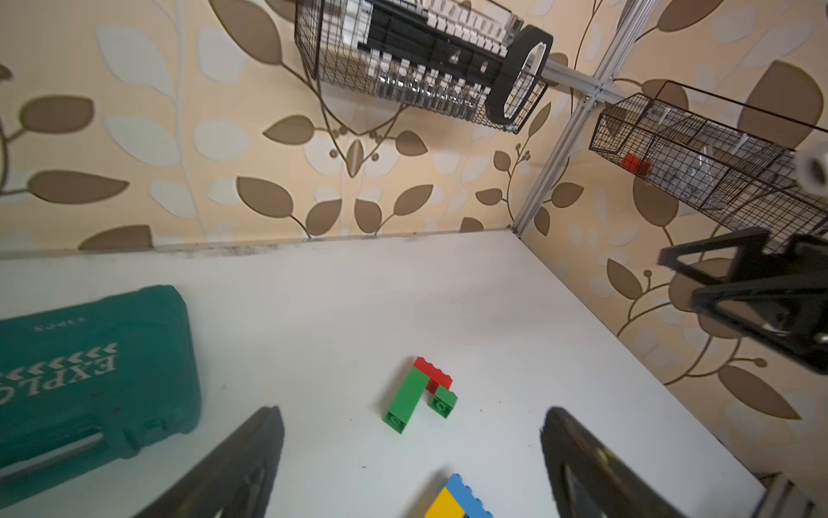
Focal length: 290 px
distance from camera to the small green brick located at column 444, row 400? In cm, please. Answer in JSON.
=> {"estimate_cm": 41.1}
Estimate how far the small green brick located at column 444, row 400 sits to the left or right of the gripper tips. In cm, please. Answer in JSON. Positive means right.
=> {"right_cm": 4.5}
